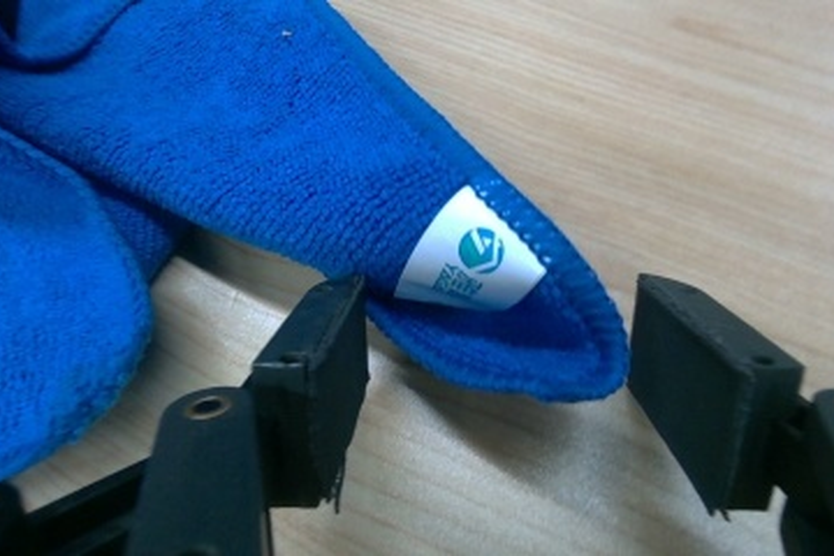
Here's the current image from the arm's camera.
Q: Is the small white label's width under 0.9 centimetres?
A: no
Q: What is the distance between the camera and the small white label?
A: 8.8 centimetres
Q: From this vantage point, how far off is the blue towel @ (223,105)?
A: 12.5 centimetres
